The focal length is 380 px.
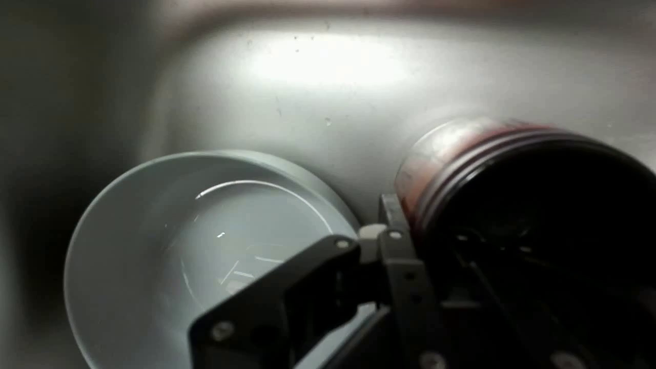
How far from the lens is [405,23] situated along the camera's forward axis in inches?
8.57

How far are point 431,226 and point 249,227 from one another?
158 millimetres

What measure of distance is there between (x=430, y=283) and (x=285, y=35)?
0.618 ft

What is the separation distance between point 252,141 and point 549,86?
0.183 m

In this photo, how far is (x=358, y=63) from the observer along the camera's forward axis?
0.230 m

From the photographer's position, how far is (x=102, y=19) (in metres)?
0.250

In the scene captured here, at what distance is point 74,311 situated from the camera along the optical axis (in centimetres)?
22.0

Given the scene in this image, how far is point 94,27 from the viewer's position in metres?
0.251

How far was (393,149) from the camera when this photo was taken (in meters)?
0.239

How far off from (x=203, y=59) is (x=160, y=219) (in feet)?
0.373

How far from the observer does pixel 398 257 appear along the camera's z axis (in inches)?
4.35

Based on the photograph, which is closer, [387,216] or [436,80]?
[387,216]

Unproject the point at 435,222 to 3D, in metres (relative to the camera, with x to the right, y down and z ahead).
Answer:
(0.039, 0.013, 0.139)

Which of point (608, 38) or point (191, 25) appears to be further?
point (191, 25)

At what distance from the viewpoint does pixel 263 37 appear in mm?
236

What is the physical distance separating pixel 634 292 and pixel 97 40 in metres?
0.309

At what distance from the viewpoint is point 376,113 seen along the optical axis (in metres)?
0.235

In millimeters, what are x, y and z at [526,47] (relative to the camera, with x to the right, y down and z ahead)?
(110, -78, 211)

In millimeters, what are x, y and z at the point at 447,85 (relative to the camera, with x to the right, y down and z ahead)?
(69, -60, 224)

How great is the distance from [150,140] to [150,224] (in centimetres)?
5.9

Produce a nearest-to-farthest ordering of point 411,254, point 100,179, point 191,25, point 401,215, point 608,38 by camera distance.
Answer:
point 411,254 < point 401,215 < point 608,38 < point 191,25 < point 100,179

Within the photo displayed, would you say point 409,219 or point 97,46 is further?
point 97,46

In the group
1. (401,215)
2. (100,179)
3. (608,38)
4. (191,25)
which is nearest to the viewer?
(401,215)
